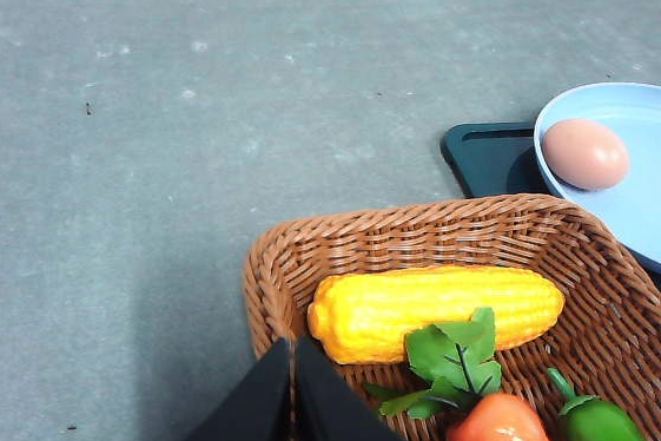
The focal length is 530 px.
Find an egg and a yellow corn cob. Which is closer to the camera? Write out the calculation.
Egg: pixel (583, 151), depth ≈ 37.1 cm
Yellow corn cob: pixel (361, 315), depth ≈ 24.5 cm
Comparison: 24.5 < 37.1
Closer: yellow corn cob
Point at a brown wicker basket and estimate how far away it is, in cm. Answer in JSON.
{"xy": [605, 344], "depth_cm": 27.4}
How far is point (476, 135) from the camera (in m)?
0.429
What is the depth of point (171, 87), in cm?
44.6
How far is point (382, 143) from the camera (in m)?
0.420
